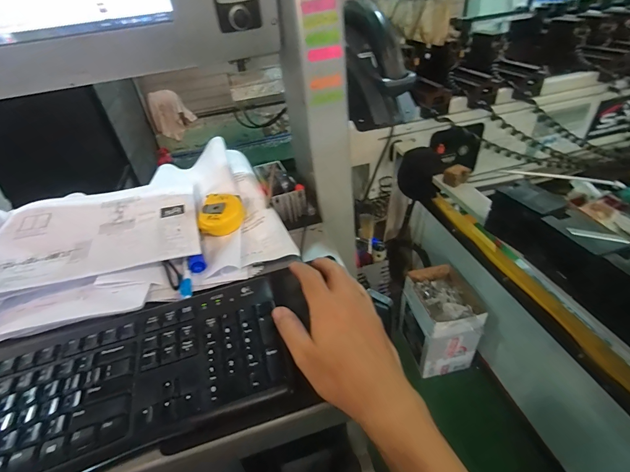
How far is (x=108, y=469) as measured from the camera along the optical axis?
27.3 centimetres

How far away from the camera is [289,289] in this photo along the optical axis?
37.4cm

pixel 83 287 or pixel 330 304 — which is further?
pixel 83 287

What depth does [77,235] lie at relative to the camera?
0.461m

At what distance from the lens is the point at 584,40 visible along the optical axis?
2018mm

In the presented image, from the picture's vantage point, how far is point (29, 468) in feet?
0.872

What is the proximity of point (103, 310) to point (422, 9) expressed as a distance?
1.699 meters

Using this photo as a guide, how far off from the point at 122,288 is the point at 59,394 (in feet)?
0.404

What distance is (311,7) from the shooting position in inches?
14.81

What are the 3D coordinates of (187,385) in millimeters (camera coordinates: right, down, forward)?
(-121, 141, 303)

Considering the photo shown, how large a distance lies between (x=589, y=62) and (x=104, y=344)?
2.715 metres

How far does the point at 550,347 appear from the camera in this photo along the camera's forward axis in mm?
1060

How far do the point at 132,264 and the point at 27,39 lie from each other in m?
0.311

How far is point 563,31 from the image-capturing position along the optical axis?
81.80 inches

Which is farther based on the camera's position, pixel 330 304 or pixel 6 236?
pixel 6 236

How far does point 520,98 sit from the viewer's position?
1.739 metres

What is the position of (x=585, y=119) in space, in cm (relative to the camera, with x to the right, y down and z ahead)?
(176.3, -75.8, 208.8)

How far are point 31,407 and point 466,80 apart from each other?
6.461 feet

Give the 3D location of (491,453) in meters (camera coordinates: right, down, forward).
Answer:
(0.688, 0.849, 1.264)

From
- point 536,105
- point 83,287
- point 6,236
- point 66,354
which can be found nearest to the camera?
point 66,354

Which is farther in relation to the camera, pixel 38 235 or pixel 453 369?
pixel 453 369

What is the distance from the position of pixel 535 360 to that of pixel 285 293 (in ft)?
3.660

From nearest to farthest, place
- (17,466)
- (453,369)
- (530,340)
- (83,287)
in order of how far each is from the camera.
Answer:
(17,466), (83,287), (530,340), (453,369)
